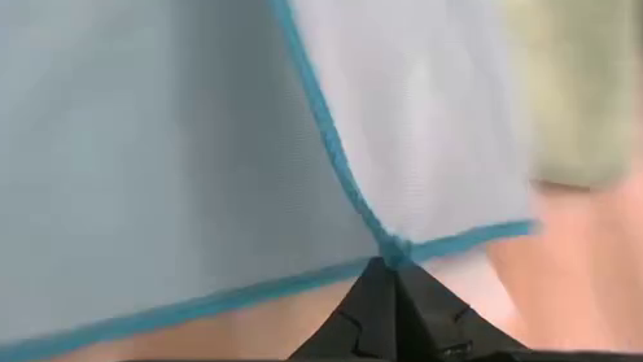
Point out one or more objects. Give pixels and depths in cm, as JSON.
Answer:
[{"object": "light blue towel", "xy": [121, 145], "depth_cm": 14.5}, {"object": "pale green cloth", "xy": [574, 70], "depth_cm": 21.2}, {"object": "wooden worktop", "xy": [600, 277], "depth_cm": 22.6}]

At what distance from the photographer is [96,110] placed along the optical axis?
145mm

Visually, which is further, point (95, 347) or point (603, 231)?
point (603, 231)

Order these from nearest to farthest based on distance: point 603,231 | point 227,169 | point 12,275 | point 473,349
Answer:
1. point 473,349
2. point 12,275
3. point 227,169
4. point 603,231

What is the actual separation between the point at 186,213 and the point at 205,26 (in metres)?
0.074

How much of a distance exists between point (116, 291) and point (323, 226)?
73mm

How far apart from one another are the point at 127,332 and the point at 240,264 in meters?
0.041

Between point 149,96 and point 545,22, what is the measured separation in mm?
192

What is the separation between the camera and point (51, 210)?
133 mm

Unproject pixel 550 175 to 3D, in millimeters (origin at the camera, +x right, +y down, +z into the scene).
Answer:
(118, -3, 210)

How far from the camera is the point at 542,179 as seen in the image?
0.211 metres

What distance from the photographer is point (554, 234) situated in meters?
0.219

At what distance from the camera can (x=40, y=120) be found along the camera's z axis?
0.138 meters

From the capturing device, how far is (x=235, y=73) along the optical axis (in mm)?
167

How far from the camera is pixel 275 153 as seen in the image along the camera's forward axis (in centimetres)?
16.3

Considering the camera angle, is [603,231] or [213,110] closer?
[213,110]

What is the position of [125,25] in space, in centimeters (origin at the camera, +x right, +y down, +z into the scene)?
(-7.0, -5.5, 15.6)

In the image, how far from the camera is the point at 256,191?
0.158m
